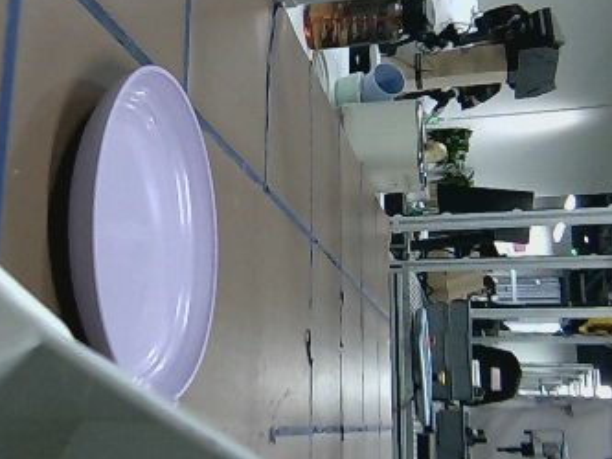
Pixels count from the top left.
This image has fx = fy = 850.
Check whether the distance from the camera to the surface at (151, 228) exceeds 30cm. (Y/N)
Y
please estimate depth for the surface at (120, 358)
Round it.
47cm
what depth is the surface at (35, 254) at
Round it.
40cm
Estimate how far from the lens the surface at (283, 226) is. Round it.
93cm
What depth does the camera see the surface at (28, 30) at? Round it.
40cm
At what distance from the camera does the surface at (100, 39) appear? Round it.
47cm
